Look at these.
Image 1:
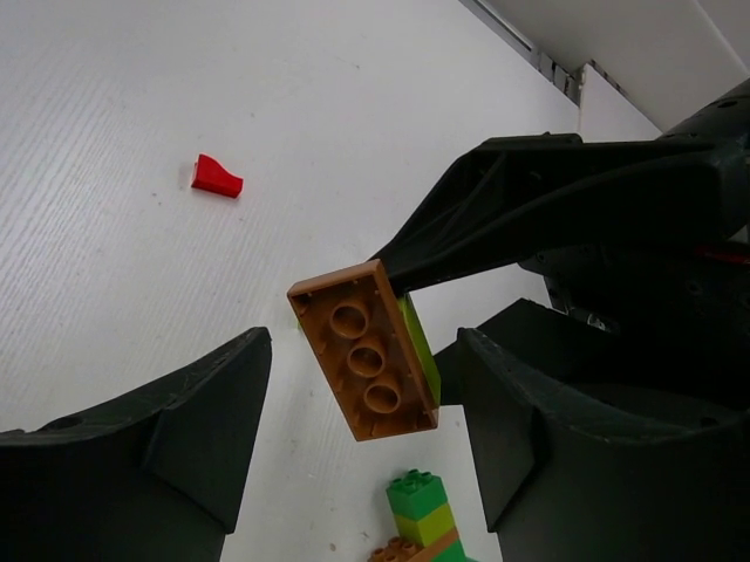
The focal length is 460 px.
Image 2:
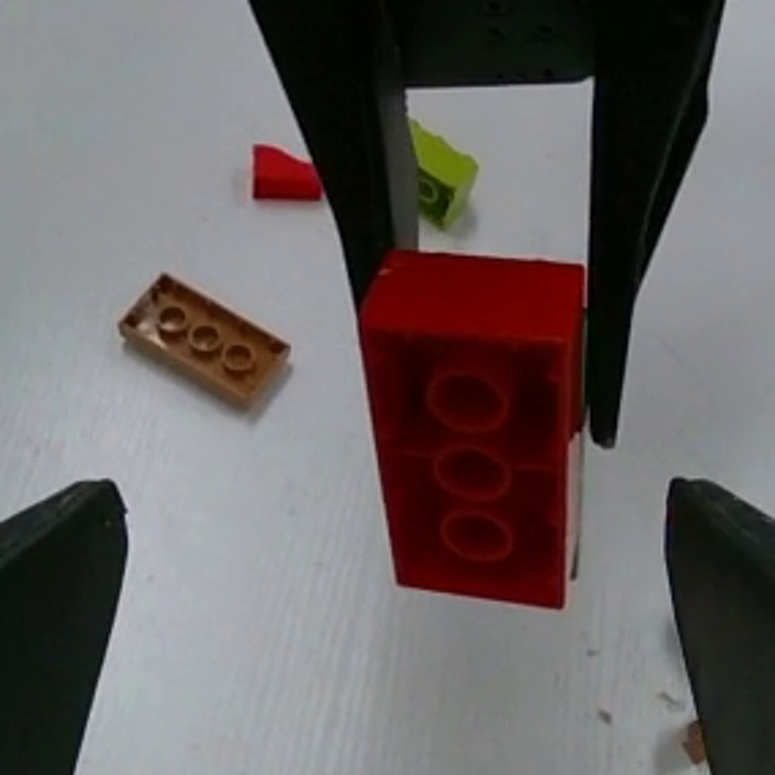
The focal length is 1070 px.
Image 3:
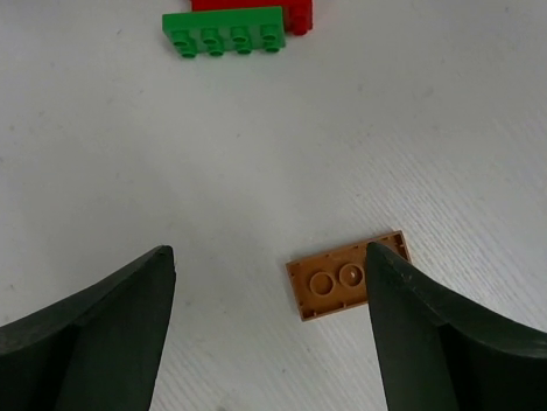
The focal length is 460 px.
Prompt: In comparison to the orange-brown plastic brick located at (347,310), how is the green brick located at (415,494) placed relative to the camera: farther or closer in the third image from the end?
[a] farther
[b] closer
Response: [a] farther

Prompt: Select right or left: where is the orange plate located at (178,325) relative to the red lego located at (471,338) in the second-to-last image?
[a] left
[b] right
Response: [a] left

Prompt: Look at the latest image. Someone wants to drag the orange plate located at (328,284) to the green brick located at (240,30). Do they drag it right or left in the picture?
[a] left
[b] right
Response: [a] left

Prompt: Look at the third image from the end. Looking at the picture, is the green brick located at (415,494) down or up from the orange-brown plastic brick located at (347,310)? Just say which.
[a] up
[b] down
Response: [b] down

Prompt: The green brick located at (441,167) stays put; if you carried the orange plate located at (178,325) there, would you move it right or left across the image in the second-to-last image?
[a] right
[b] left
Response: [a] right

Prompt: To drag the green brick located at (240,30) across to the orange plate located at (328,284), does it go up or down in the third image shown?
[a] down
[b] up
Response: [a] down

